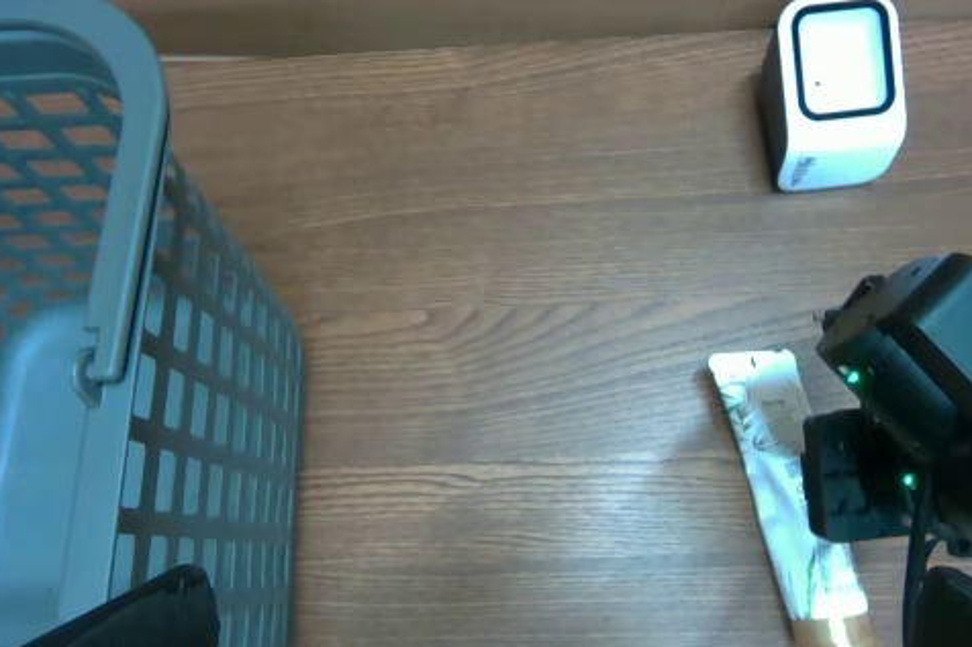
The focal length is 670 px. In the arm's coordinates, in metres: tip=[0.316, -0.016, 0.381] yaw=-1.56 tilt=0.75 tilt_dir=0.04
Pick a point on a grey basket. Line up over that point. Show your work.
Grey basket: at (103, 366)
Where the gripper would land: (559, 577)
Offset right in the picture: about -0.156 m
Offset up in the picture: about 0.070 m
Picture right, in the arm's axes = (cos(yaw), sin(yaw)) = (cos(-1.56), sin(-1.56)) = (0.011, -1.000)
Picture up, in the arm's axes = (-sin(yaw), cos(yaw)) = (1.000, 0.011)
Move = offset right * picture right + offset up * picture up = -0.156 * (0.011, -1.000) + 0.070 * (1.000, 0.011) = (0.068, 0.157) m
New position = tip + move = (0.316, -0.016) + (0.068, 0.157) = (0.384, 0.141) m
Distance to move = sqrt(0.068^2 + 0.157^2) = 0.171 m
Lined up to begin with (within 0.02 m)? 0.171 >= 0.02, so no
